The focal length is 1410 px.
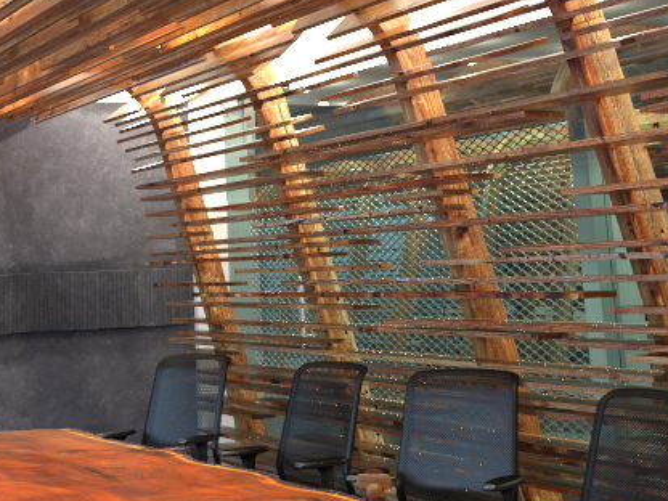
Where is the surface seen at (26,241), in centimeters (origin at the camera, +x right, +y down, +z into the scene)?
(-241, -5, 1121)

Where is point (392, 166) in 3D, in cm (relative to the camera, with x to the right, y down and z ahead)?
(39, -56, 954)

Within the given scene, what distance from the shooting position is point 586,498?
571cm

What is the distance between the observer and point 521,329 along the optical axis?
6.97 metres

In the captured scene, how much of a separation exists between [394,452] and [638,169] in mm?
2713

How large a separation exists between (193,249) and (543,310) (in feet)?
9.48

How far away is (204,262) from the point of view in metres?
9.49

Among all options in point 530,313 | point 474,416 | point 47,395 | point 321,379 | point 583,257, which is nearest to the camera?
point 583,257

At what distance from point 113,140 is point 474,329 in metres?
5.23

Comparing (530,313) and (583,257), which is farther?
(530,313)

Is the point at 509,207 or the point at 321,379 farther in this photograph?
the point at 509,207

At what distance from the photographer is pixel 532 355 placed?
831 cm

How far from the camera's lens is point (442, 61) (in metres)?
8.93

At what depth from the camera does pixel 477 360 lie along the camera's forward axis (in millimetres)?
7165

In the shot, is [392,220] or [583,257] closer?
[583,257]

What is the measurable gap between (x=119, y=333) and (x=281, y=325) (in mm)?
3102

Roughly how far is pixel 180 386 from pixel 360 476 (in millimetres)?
3923

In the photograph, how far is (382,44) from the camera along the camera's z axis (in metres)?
7.13

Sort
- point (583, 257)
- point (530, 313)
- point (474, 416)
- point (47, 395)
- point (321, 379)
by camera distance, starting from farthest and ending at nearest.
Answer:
1. point (47, 395)
2. point (530, 313)
3. point (321, 379)
4. point (474, 416)
5. point (583, 257)

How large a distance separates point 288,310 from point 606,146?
5.36 metres

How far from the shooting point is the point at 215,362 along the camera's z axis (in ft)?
28.5

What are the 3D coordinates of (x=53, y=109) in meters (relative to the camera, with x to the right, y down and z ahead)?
(-2.15, -1.04, 10.78)

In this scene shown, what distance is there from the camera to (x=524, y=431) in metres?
7.34
